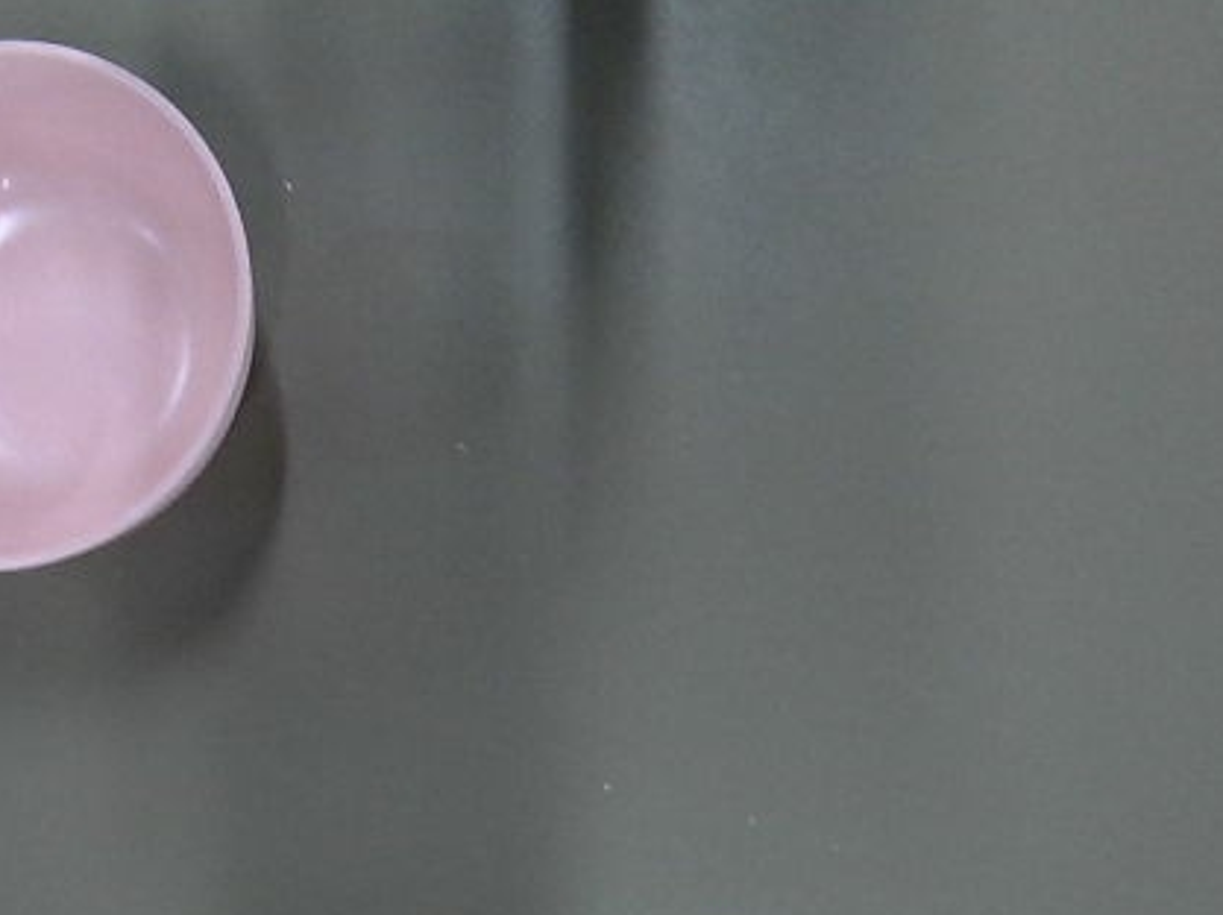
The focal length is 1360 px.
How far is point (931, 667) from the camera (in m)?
0.362
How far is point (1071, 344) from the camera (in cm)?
36.0
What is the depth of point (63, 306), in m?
0.397
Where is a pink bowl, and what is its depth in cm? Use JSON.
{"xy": [1, 303], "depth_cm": 39.7}
